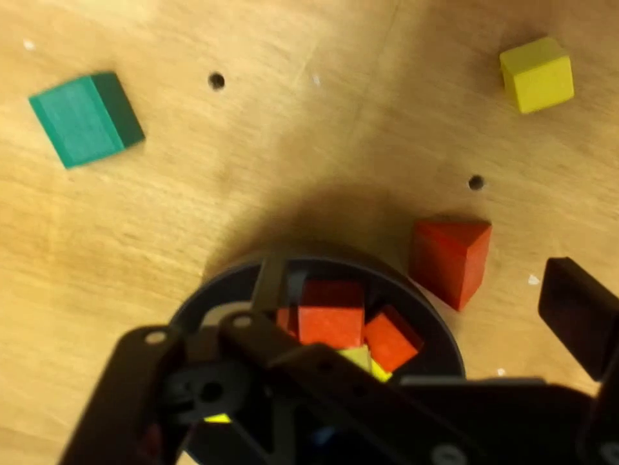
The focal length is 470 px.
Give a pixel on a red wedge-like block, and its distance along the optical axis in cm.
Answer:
[451, 261], 25.6 cm

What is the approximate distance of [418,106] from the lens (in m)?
0.262

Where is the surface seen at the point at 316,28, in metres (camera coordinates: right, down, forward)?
(0.004, -0.108, 0.252)

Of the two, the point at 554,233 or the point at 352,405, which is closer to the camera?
the point at 352,405

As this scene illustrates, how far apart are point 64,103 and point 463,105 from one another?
21.1 centimetres

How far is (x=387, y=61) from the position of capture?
254 millimetres

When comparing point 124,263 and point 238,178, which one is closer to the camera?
point 238,178

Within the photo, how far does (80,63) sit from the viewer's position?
0.880 ft

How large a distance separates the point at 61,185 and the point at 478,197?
25.3 centimetres

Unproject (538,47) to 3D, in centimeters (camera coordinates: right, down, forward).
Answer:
(11.9, -9.6, 23.9)

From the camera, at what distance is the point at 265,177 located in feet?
0.935

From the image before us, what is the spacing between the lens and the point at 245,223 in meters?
0.297

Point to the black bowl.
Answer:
(448, 338)

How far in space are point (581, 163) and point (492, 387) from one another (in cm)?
22.2

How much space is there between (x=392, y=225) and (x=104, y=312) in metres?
0.203

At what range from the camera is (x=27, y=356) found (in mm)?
349

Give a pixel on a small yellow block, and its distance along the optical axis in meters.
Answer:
[540,75], 0.230 meters

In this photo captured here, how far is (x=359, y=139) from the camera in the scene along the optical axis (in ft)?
0.891

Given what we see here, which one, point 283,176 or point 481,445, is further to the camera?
point 283,176

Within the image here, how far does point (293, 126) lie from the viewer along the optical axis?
0.272 meters

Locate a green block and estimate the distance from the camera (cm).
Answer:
(82, 122), 25.3 cm
